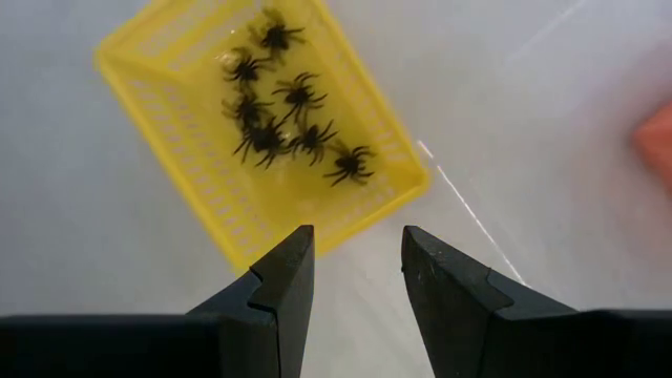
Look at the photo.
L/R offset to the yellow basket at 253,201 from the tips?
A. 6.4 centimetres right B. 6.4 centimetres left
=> B
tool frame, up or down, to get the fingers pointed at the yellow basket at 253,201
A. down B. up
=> A
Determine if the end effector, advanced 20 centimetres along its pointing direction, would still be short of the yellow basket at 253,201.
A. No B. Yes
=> A
